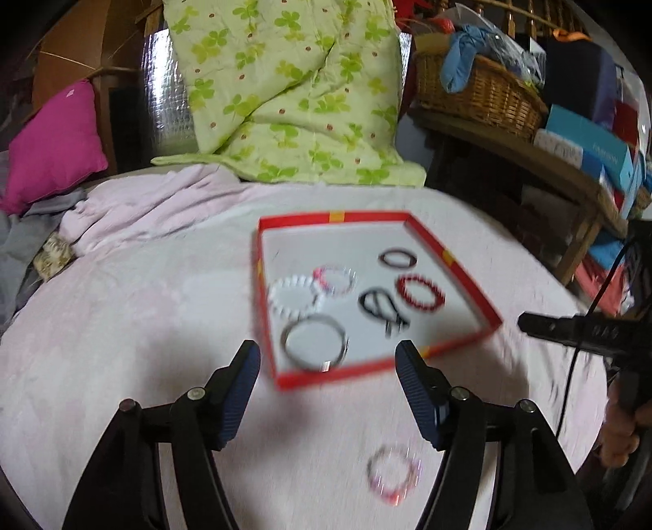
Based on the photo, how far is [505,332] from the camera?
27.1 centimetres

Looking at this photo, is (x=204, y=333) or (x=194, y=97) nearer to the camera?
(x=204, y=333)

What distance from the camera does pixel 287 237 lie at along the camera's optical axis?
1.239 feet

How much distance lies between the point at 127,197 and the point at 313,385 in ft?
1.747

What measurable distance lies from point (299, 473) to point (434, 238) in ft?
1.197

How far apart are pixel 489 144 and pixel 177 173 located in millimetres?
808

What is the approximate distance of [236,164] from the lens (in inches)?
22.97

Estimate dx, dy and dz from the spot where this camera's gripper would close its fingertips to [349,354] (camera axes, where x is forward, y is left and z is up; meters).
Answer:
(0.103, -0.023, -0.037)

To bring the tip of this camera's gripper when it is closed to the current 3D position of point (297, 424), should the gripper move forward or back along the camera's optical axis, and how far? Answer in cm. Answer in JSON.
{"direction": "forward", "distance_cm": 5.3}

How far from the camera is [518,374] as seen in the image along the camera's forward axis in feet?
0.711

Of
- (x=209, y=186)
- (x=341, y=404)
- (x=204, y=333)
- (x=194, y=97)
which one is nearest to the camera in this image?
(x=341, y=404)

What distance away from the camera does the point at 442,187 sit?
3.506ft

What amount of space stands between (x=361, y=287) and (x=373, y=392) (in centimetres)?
13.5

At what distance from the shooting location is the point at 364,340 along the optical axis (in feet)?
0.811

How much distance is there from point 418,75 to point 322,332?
895 millimetres

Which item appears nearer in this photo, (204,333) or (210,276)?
(204,333)

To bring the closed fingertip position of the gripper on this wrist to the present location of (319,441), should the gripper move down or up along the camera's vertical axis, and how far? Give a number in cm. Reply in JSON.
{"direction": "down", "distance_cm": 9.6}

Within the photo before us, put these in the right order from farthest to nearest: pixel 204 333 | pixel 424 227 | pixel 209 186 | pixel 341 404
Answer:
1. pixel 209 186
2. pixel 424 227
3. pixel 204 333
4. pixel 341 404

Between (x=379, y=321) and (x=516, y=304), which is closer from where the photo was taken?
(x=379, y=321)

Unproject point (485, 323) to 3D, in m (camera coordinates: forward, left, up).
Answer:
(0.273, -0.206, -0.056)

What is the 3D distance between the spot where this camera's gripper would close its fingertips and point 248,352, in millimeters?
44

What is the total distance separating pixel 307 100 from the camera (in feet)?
2.230

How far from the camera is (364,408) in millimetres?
196

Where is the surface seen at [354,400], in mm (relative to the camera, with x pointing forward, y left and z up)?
(201, -25, -107)

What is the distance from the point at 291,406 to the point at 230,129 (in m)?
0.802

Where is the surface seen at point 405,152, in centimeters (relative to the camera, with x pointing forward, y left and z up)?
(95.9, -35.1, 55.8)

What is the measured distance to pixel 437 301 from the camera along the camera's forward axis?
0.294 m
